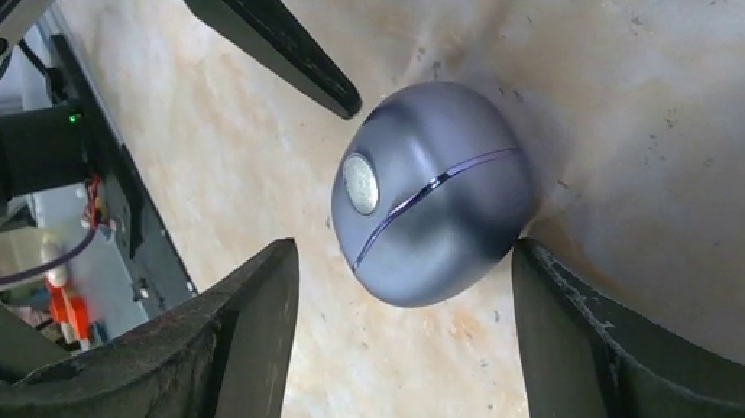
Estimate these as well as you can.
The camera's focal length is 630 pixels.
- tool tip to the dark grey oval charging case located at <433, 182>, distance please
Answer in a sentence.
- The distance separating the dark grey oval charging case located at <433, 182> from the fingertips is 2.5 centimetres.
